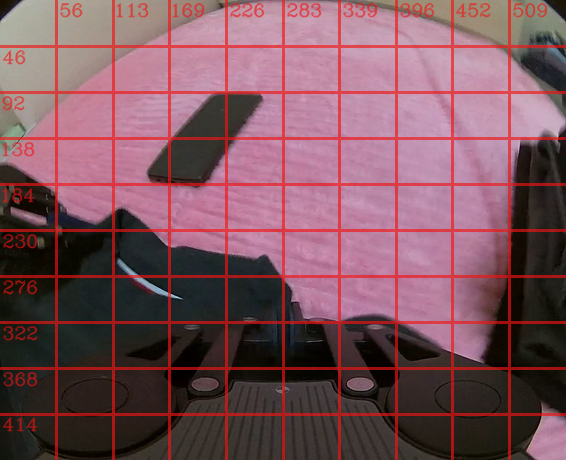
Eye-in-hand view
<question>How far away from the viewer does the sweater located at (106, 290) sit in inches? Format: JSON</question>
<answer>{"answer_in": 7.0}</answer>
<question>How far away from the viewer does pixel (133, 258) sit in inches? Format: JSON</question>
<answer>{"answer_in": 7.5}</answer>
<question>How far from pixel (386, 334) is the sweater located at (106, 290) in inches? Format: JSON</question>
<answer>{"answer_in": 8.0}</answer>
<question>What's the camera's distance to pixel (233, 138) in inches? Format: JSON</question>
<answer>{"answer_in": 11.5}</answer>
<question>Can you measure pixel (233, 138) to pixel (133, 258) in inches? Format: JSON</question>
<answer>{"answer_in": 7.2}</answer>
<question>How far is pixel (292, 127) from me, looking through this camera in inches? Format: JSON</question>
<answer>{"answer_in": 11.6}</answer>
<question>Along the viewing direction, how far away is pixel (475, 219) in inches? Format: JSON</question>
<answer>{"answer_in": 8.1}</answer>
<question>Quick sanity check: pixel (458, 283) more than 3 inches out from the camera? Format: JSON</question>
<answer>{"answer": true}</answer>
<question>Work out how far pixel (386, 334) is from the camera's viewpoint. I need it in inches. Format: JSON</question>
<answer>{"answer_in": 3.2}</answer>
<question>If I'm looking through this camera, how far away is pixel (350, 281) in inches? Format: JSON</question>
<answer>{"answer_in": 7.6}</answer>
